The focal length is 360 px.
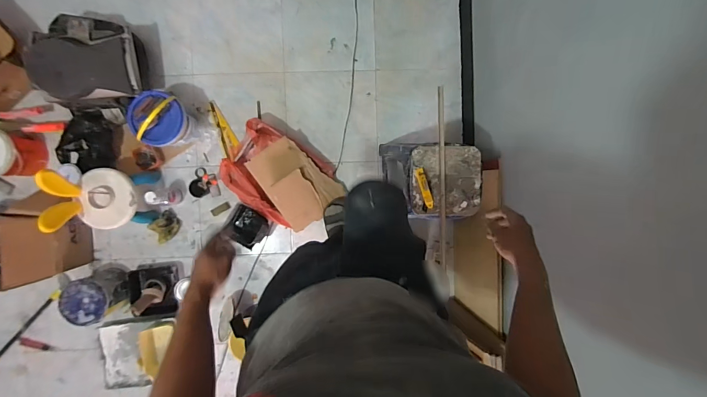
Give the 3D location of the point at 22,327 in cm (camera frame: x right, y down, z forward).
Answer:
(-157.8, 61.7, 171.2)

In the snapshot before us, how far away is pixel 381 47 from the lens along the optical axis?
1.617 m

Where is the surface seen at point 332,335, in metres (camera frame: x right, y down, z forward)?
(-0.023, 0.151, 0.395)

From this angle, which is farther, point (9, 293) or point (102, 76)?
point (9, 293)

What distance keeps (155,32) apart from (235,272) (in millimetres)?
1144

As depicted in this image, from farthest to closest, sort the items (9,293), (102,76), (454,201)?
(9,293) → (102,76) → (454,201)

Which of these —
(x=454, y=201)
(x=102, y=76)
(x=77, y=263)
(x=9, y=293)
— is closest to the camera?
(x=454, y=201)

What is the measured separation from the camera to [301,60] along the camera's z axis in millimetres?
1623

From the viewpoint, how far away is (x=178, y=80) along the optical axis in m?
1.639

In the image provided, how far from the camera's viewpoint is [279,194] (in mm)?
1501

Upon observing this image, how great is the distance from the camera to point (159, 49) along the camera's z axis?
64.40 inches

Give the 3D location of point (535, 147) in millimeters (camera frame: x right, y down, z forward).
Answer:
(501, -140, 987)

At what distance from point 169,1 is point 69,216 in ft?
3.396

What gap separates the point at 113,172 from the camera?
55.36 inches

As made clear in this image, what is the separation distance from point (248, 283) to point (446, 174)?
107.2 cm

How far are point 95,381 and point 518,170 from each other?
2.220 m

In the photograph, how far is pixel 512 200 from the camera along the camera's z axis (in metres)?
1.126

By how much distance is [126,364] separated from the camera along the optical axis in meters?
1.699

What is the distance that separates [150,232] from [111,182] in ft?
1.079

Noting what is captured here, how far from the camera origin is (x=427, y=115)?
1.619 meters

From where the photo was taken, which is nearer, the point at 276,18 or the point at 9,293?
the point at 276,18

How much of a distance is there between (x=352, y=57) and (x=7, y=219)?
1.471 m
